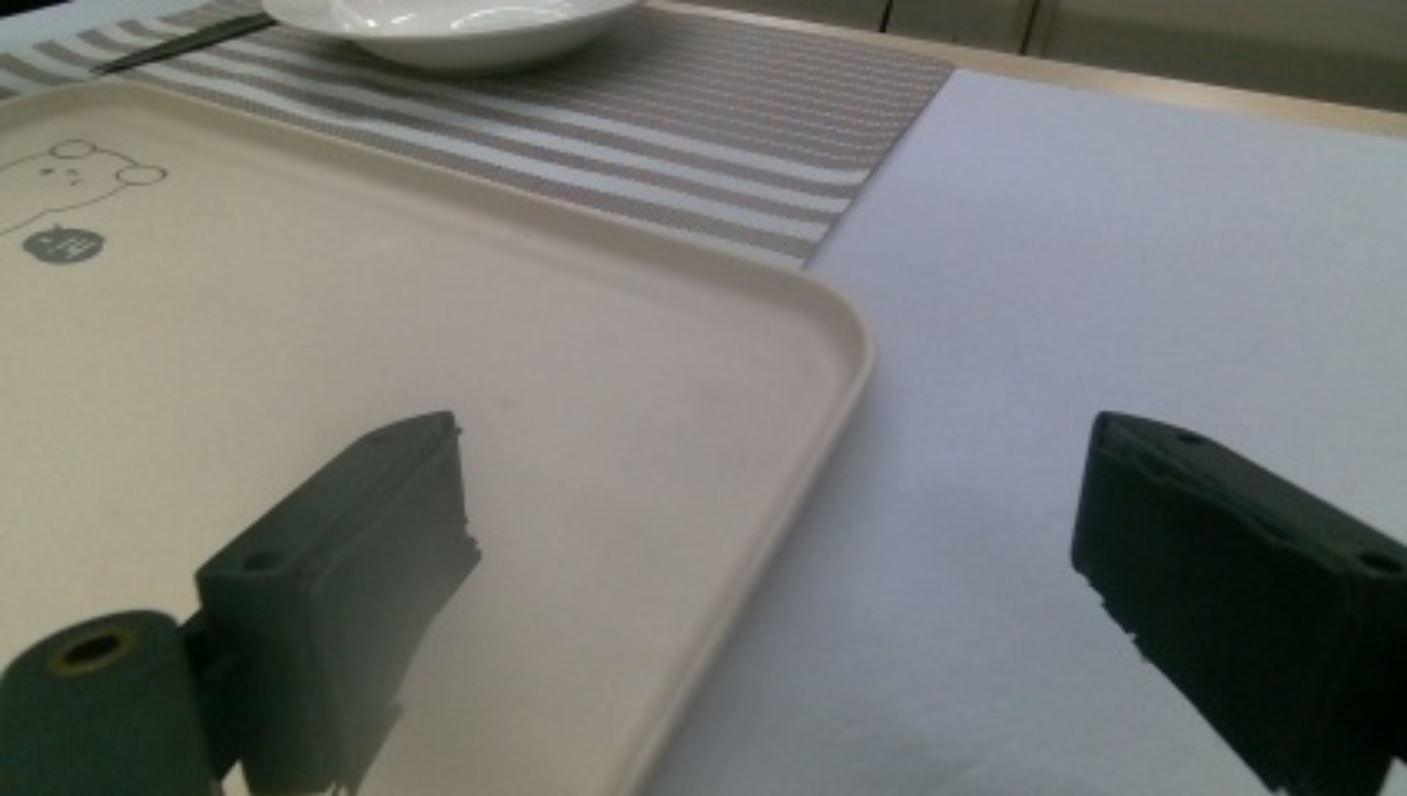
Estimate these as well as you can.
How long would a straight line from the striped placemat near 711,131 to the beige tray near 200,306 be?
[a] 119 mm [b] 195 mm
b
